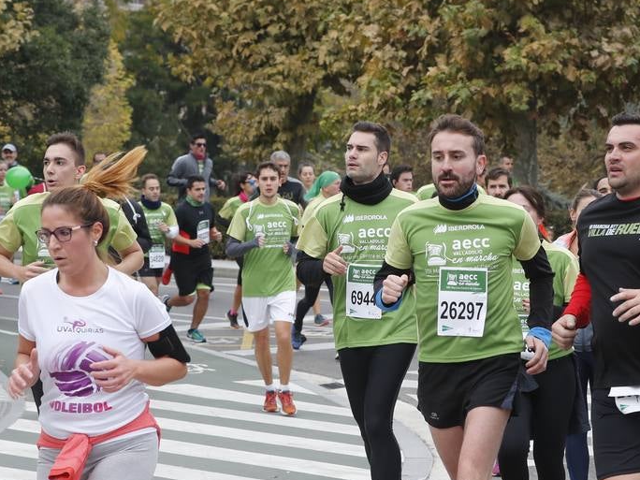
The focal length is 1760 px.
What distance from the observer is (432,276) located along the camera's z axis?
23.4ft

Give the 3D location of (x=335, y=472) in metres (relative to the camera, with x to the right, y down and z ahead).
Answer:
(0.10, 1.53, 11.49)

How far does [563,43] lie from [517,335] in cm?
2368

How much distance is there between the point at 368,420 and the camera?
27.9 ft

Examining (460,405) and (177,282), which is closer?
(460,405)

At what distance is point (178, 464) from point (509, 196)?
354 cm

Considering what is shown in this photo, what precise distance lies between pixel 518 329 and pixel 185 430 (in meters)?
6.58

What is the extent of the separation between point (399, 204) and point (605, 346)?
2927 millimetres

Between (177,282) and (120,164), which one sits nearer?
(120,164)

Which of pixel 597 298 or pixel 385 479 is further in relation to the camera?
pixel 385 479

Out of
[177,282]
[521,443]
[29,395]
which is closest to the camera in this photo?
[521,443]

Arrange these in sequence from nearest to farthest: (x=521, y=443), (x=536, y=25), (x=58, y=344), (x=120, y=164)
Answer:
(x=58, y=344) → (x=120, y=164) → (x=521, y=443) → (x=536, y=25)

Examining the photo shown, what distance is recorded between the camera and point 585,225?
254 inches

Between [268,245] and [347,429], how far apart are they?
6.34 ft

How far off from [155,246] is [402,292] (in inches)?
489

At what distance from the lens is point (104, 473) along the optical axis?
560cm

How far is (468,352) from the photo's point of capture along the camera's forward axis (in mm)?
6941

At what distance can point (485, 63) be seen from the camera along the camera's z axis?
30.6 metres

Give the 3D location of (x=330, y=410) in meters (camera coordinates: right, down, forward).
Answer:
(0.09, 1.42, 14.65)

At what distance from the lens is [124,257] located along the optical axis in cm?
926

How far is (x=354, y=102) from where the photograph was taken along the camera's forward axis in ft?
116

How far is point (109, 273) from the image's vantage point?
586 centimetres

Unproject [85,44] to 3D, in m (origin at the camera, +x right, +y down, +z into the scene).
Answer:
(-7.01, -5.85, 53.36)
